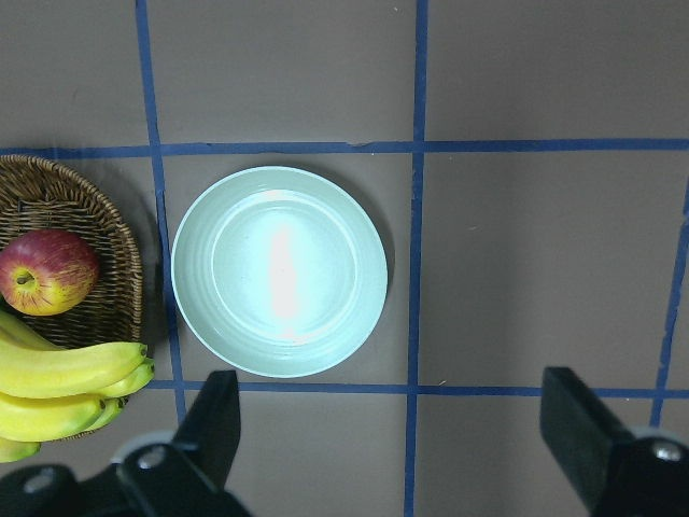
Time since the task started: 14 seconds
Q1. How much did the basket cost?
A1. Can't tell from the photo.

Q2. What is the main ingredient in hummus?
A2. Chickpeas.

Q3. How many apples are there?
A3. There is one apple.

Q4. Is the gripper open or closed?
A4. It's open.

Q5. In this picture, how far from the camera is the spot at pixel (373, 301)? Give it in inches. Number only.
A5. 18.1

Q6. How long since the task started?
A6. 14 seconds.

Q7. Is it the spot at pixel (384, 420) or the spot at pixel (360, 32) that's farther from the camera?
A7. spot at pixel (384, 420)

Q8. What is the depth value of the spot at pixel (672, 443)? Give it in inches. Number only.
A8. 3.9

